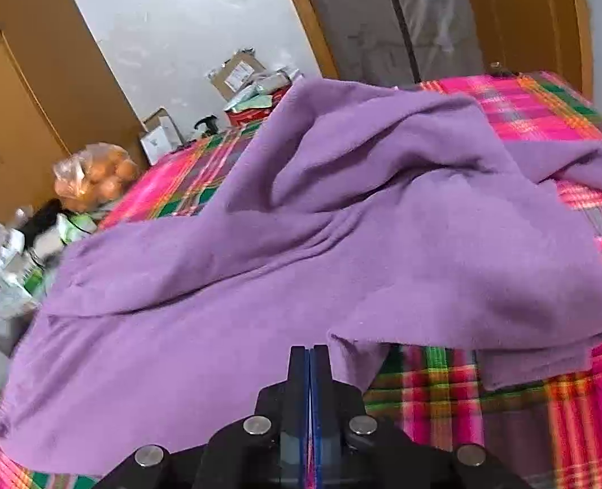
Between the surface at (537,353) and the surface at (413,154), the lens is nearest to the surface at (537,353).
From the lens, the surface at (533,158) is about 8.5 inches away.
Looking through the camera, the surface at (55,156) is about 44.0 inches away.
In the real scene, the surface at (55,156) and the surface at (533,158) are separated by 59.4 inches, point to point.
The distance from the camera to the surface at (164,97) exceeds that to the surface at (190,343) by 51.7 inches.
The distance between the lens and the surface at (162,42) is 53.3 inches.
The surface at (413,154) lies at a distance from the surface at (537,353) of about 5.7 inches.
